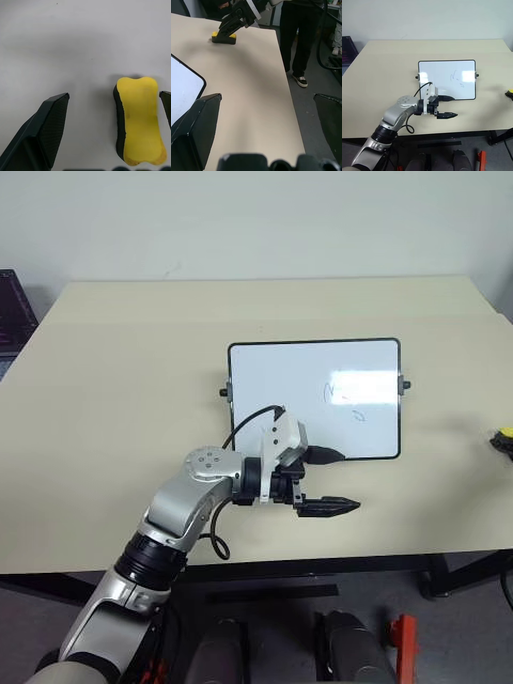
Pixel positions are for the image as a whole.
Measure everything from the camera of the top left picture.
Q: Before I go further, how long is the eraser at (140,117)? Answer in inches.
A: 2.6in
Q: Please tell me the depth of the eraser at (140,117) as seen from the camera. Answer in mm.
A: 115mm
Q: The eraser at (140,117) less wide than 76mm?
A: yes
